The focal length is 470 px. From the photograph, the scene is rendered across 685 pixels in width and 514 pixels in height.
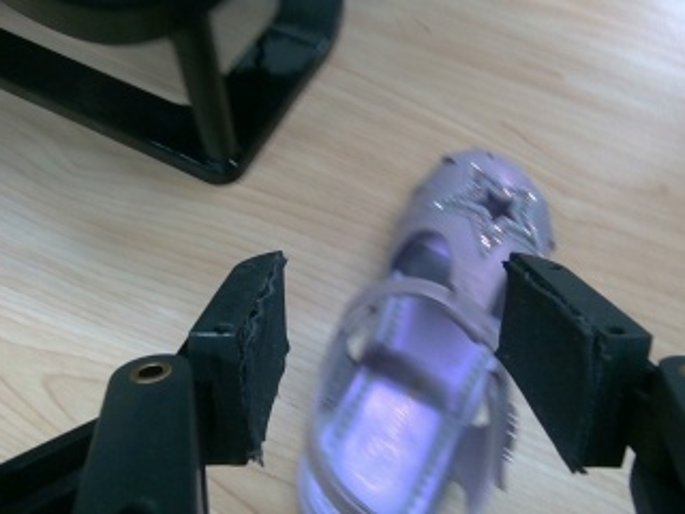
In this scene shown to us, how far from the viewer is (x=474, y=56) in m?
0.294

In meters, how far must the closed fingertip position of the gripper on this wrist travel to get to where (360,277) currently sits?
0.108

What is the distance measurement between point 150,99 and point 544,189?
21.4 centimetres

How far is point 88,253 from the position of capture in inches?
8.56

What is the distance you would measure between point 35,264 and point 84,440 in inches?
7.28

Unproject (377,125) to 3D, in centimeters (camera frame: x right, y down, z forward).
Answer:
(2.0, -7.4, 26.2)

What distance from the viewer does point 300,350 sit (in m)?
0.204

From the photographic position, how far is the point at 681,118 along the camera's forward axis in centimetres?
28.2

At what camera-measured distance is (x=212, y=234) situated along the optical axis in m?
0.225

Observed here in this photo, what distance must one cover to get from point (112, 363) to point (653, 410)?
194 mm

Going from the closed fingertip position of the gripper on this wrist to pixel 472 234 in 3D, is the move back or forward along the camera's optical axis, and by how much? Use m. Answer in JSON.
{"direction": "forward", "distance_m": 0.072}

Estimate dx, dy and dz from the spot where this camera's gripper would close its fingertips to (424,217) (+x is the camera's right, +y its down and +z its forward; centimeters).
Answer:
(2.2, -2.3, 8.0)

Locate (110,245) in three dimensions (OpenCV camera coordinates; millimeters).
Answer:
(-109, -5, 220)

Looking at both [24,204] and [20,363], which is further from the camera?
[24,204]

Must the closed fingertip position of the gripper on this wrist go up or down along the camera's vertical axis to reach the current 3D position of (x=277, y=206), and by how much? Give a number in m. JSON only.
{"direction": "up", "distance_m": 0.032}

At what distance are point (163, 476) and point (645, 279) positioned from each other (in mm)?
249

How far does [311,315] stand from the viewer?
211mm

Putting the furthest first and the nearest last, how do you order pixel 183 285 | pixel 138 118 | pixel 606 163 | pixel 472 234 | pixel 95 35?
pixel 606 163, pixel 138 118, pixel 183 285, pixel 472 234, pixel 95 35

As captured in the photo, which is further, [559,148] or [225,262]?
[559,148]

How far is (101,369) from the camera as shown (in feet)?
0.641

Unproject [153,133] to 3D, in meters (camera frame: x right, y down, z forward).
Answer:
(-0.094, -0.061, 0.233)

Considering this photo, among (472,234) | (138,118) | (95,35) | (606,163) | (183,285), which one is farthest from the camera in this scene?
(606,163)

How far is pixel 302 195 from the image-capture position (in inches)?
9.38

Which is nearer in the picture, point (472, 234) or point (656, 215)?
point (472, 234)

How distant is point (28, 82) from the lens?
24.4cm

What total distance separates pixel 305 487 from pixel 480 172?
0.482 ft

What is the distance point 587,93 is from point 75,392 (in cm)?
32.0
